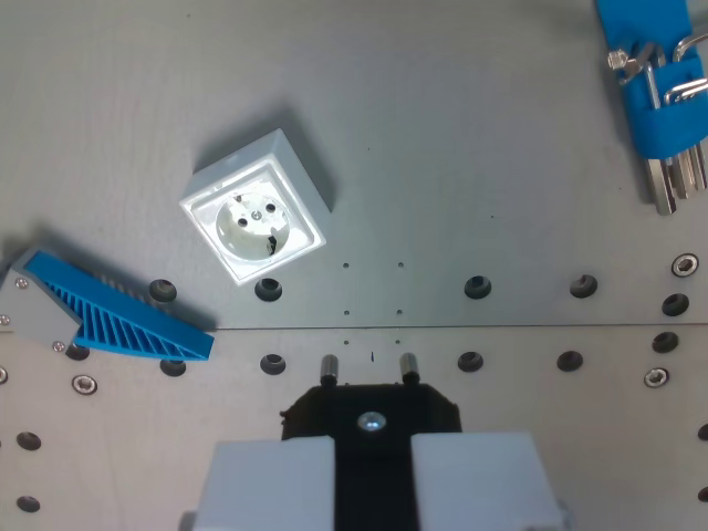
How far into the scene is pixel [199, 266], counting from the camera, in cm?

43.8 cm

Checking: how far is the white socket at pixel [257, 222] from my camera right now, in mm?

391 mm

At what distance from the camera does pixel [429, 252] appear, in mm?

436 mm

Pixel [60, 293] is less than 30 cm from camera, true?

no

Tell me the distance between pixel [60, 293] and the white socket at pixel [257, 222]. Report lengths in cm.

13.1 cm

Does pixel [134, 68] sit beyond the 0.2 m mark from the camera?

yes

